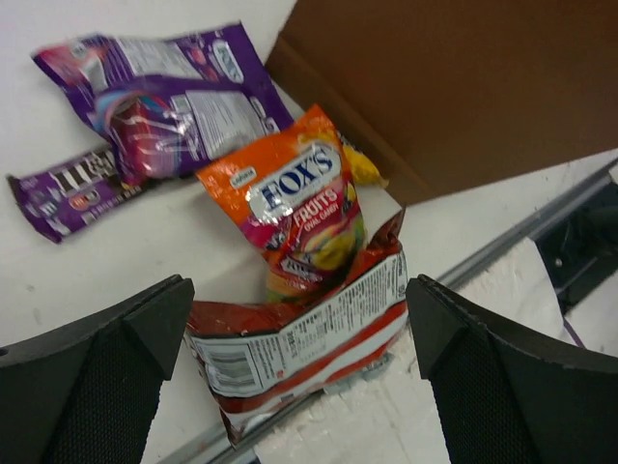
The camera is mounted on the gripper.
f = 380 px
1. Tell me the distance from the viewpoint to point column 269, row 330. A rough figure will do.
Roughly 22 cm.
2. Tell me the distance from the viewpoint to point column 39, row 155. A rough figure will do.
Roughly 29 cm.
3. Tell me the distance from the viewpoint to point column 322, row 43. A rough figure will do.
Roughly 30 cm.
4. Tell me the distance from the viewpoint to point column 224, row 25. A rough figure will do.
Roughly 36 cm.
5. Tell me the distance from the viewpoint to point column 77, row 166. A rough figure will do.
Roughly 29 cm.
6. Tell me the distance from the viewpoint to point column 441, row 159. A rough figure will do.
Roughly 32 cm.
